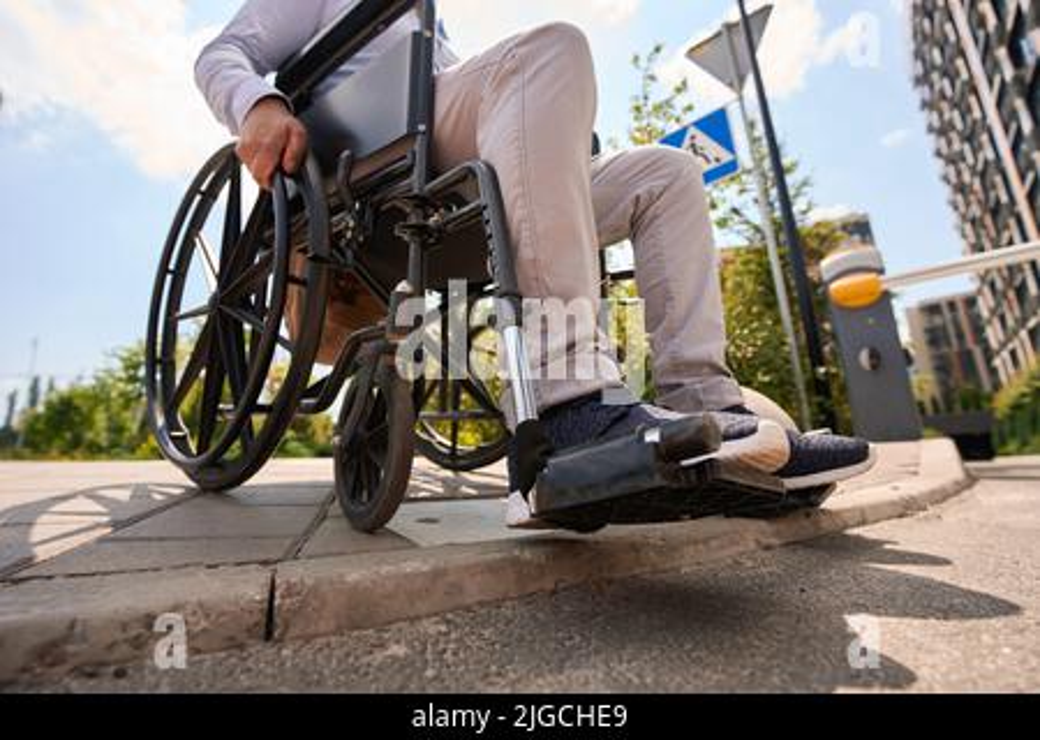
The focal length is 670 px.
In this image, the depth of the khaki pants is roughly 72 centimetres.
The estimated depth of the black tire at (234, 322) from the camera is 120 centimetres.
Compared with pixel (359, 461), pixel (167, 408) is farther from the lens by 44 centimetres.
